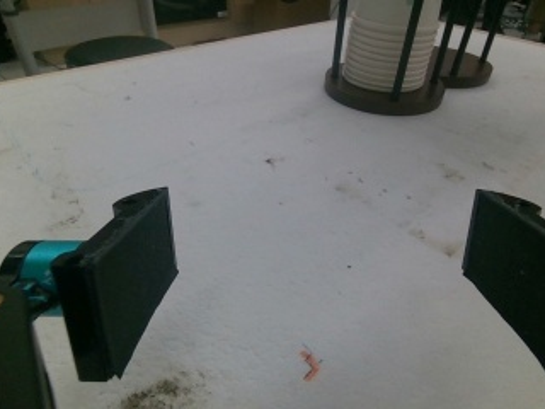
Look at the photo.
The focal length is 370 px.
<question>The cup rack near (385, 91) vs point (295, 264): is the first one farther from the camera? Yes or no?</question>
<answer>yes</answer>
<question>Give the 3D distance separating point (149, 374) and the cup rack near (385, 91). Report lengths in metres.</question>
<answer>0.272 meters</answer>
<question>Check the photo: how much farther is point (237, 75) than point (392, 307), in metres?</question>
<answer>0.215 meters</answer>
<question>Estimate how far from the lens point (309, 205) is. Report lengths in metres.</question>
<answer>0.205 meters</answer>
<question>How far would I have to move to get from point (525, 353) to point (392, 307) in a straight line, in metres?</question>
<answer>0.051 meters</answer>
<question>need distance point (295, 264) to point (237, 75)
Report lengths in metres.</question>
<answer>0.255 meters</answer>
